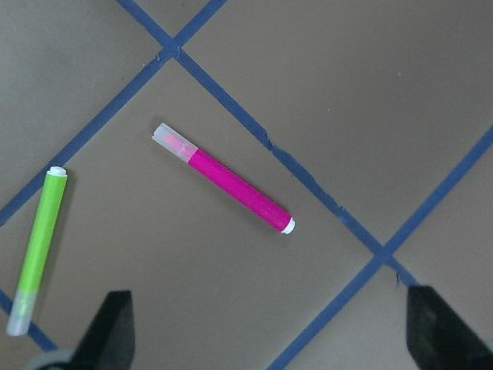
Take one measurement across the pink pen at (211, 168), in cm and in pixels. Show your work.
True size ≈ 13.4 cm
Endpoints: (156, 128), (292, 228)
Size in the image = √((292 - 156)² + (228 - 128)²) = 169 px
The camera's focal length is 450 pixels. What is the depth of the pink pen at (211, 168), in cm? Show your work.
Distance = focal length · true size / size in the image = 450 · 13.4 / 169 = 35.7 cm
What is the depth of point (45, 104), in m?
0.365
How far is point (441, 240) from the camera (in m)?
0.366
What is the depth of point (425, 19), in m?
0.370
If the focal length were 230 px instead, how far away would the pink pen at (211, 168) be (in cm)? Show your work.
Distance = focal length · true size / size in the image = 230 · 13.4 / 169 = 18.2 cm
